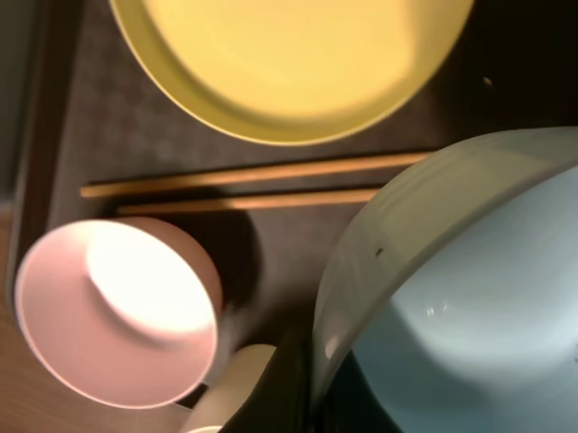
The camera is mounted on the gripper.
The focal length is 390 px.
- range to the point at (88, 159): 10 inches.
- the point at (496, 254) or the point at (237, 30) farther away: The point at (237, 30).
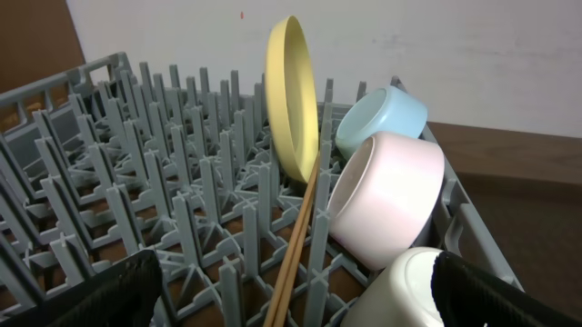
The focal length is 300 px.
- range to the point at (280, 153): 11 inches.
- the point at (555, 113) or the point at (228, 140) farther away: The point at (555, 113).
